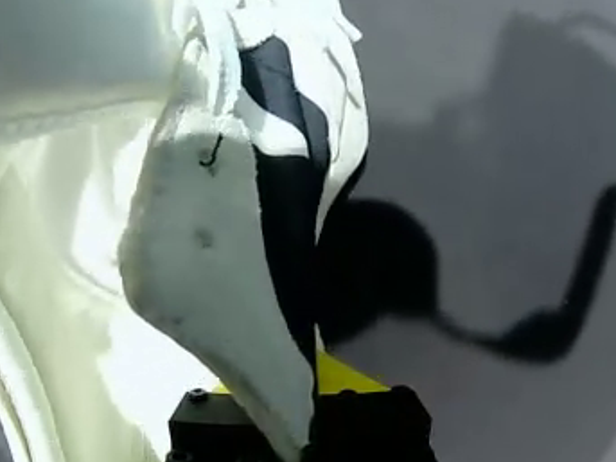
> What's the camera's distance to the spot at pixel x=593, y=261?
17.0 cm from the camera.
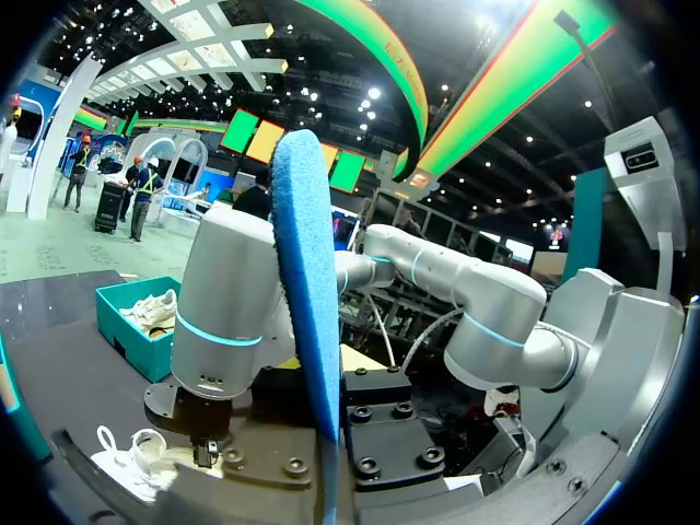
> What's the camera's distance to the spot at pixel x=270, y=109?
545.4 cm from the camera.
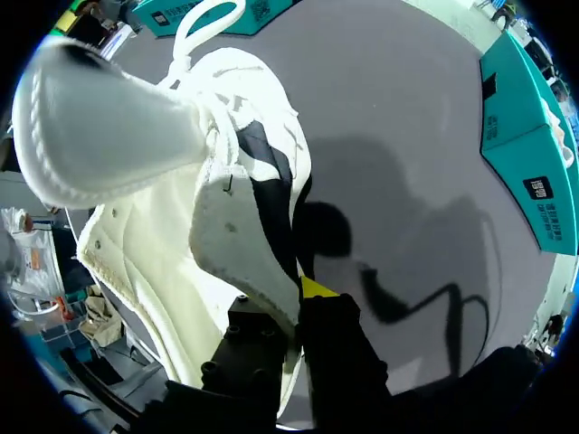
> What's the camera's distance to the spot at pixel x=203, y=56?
22.6 cm from the camera.
